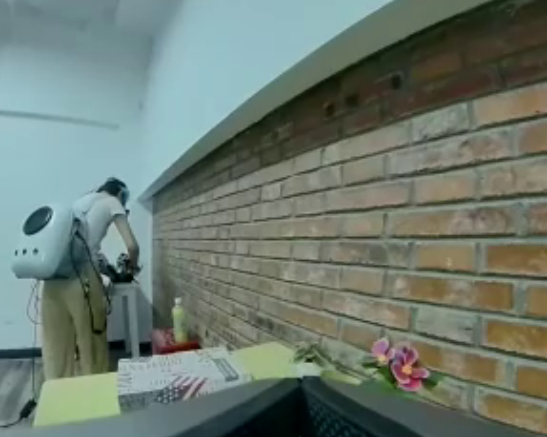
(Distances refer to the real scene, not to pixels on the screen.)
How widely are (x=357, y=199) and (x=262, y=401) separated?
22.10 inches

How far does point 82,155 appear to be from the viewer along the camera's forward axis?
2.452 meters

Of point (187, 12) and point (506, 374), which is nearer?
point (506, 374)

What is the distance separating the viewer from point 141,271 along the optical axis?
261.7cm

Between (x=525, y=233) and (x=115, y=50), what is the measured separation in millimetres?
3485

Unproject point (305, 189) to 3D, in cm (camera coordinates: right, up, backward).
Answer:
(8.5, 7.7, -75.8)

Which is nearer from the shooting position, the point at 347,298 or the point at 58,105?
the point at 347,298

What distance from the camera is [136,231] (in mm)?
2633

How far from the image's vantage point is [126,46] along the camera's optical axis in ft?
8.736

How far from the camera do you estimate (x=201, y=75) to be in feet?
3.831

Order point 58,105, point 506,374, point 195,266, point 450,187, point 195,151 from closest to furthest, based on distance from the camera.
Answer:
point 506,374, point 450,187, point 195,151, point 195,266, point 58,105

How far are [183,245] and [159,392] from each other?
128.6 centimetres

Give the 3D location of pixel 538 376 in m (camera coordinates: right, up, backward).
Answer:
(0.377, -0.223, -0.276)

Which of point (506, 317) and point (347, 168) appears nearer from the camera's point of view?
point (506, 317)

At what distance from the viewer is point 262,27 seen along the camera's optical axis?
741 mm

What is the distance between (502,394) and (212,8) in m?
1.609

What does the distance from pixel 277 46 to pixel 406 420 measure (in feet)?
2.507

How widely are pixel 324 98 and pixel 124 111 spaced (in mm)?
2618

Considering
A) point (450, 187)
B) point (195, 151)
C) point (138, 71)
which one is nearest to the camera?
point (450, 187)

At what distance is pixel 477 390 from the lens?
0.348 m

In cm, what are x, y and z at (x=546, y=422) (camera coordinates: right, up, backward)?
(39.0, -29.2, -24.7)

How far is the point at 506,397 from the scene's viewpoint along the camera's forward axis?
307 mm

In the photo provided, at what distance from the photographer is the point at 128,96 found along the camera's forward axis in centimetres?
267.6
